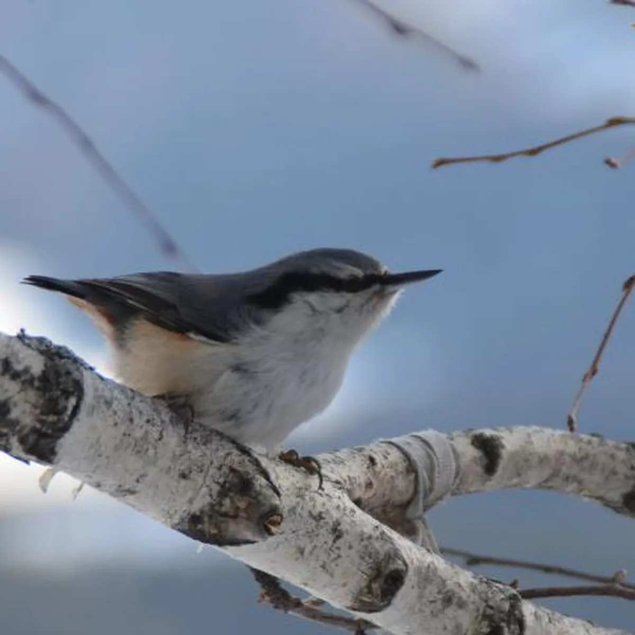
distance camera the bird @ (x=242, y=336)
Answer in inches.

20.8

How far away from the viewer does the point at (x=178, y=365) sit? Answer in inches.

20.3

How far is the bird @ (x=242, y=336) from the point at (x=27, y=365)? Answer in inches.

4.5

